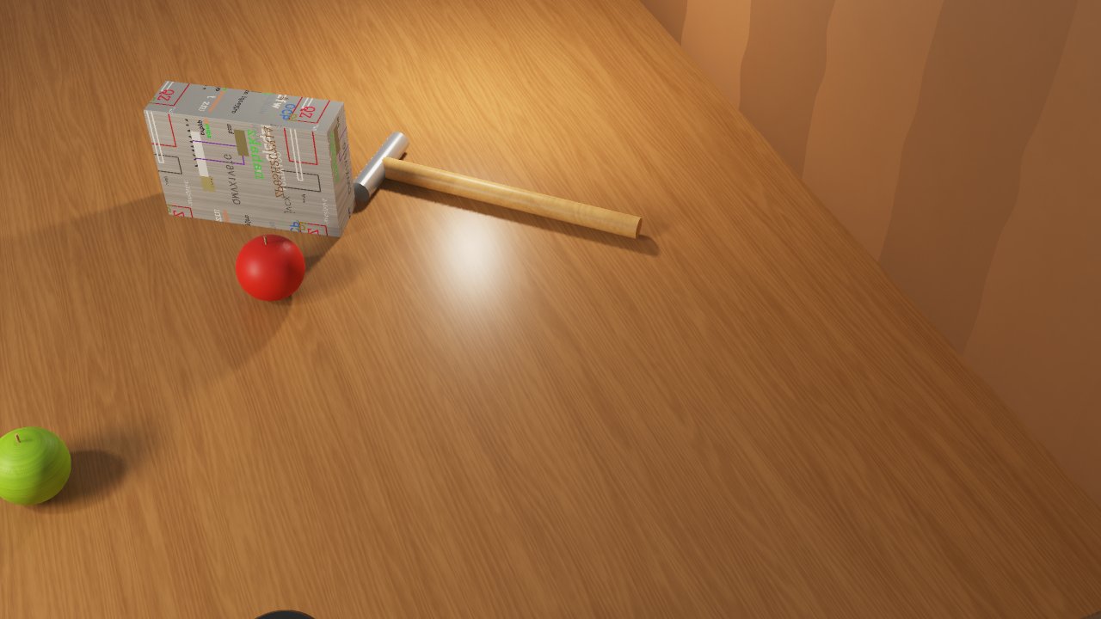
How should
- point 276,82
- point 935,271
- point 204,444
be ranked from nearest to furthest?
point 204,444 → point 935,271 → point 276,82

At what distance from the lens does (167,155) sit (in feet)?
4.64

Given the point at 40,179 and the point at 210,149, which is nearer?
the point at 210,149

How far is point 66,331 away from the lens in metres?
1.33

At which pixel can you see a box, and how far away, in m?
(252, 157), 1.394 m

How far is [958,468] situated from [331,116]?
0.74m

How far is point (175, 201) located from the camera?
1460 mm

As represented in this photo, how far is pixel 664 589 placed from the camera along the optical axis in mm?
1108

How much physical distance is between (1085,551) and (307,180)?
87.0 centimetres

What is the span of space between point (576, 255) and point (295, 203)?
32.2cm

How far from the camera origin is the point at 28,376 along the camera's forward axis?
4.219 feet

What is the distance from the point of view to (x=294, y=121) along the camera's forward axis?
1365mm

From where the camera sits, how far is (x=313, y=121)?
136.5cm

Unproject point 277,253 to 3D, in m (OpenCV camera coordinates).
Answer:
(-0.286, -0.059, 1.332)

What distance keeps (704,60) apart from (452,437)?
724 millimetres

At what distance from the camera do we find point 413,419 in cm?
125.0

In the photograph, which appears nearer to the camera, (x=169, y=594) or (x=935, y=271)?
(x=169, y=594)

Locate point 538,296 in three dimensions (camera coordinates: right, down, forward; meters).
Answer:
(-0.013, -0.015, 1.383)
